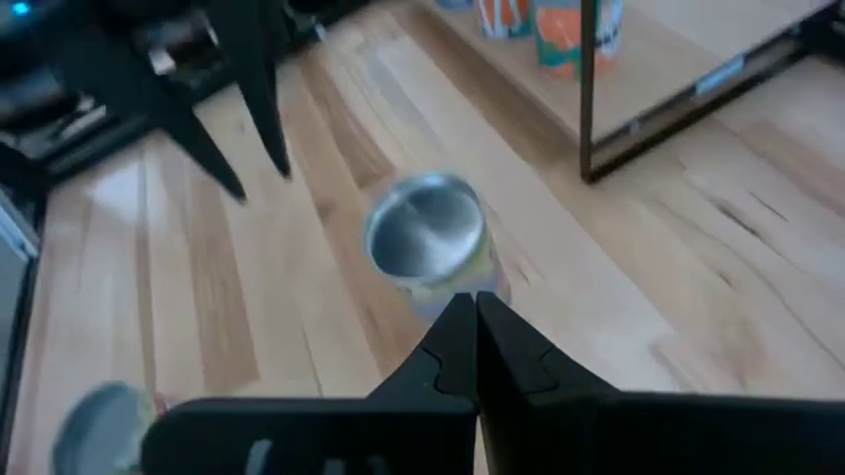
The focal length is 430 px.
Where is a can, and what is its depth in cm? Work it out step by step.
Location: (429, 246)
Edge pixels: (376, 268), (487, 230)
Apparent size = √((487 - 376)² + (268 - 230)²) = 117 px
Physical size ≈ 6.1 cm
Distance from the camera = focal length · physical size / apparent size = 430 · 6.1 / 117 = 22.4 cm
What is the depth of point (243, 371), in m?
0.330
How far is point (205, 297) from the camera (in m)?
0.381
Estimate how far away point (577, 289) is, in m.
0.285
